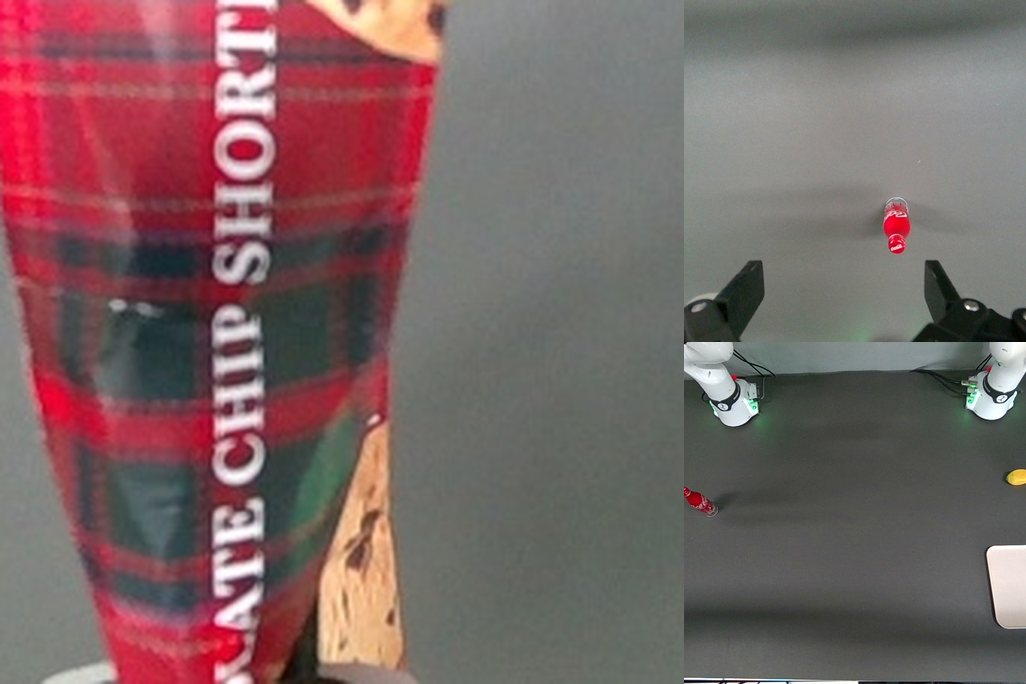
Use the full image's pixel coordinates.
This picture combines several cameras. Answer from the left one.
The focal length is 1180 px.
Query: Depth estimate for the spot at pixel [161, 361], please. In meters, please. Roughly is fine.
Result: Depth: 0.09m.
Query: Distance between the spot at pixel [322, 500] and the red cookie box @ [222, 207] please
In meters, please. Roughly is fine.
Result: Looks like 0.03m.
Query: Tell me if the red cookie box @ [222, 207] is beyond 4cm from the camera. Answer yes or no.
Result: Yes.
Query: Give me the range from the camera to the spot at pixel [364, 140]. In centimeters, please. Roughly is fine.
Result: Somewhere near 9cm.
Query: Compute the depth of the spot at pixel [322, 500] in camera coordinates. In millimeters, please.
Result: 104mm from the camera.
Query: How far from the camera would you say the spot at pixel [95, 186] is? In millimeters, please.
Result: 87mm or so.
